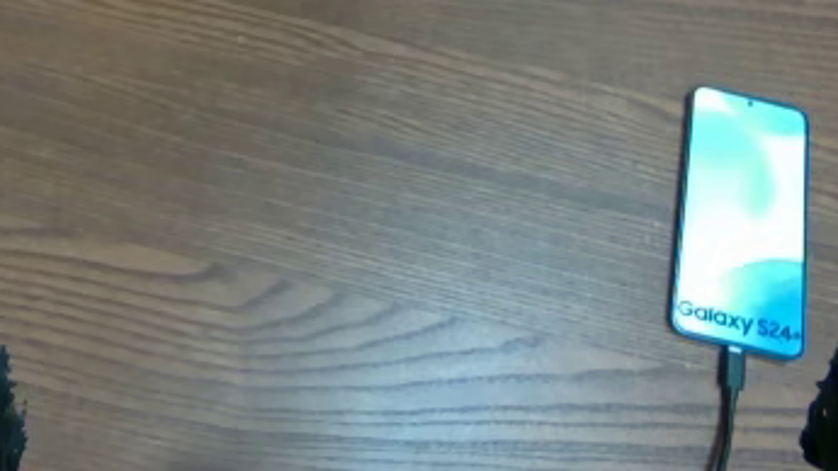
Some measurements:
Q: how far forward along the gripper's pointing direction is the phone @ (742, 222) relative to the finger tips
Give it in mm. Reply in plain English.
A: Depth-wise, along the approach, the phone @ (742, 222) lies in front of the fingers by 319 millimeters.
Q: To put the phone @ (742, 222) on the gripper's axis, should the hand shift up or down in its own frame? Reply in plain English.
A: In gripper coordinates, pointing straight at the phone @ (742, 222) requires the gripper to move down.
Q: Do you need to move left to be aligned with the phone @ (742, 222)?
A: no
